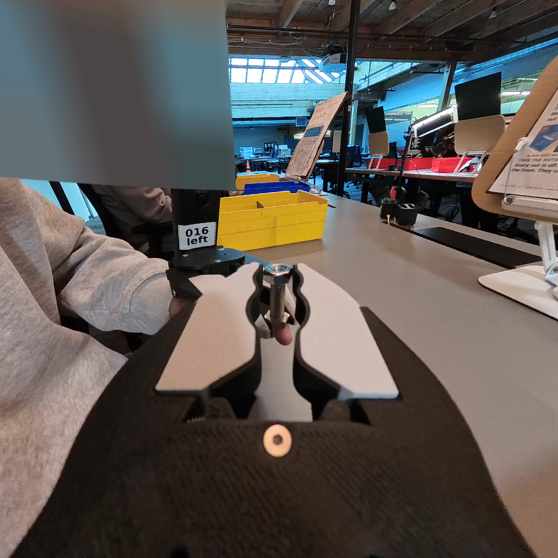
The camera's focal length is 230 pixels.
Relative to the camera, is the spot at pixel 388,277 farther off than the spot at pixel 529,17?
no
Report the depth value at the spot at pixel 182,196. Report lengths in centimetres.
Looks like 21cm.
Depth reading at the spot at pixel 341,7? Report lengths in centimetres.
The camera is 448cm from the spot at pixel 341,7.
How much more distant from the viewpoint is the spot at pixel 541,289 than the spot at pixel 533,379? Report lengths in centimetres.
Depth difference is 13cm.
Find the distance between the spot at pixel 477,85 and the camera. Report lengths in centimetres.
147cm from the camera.
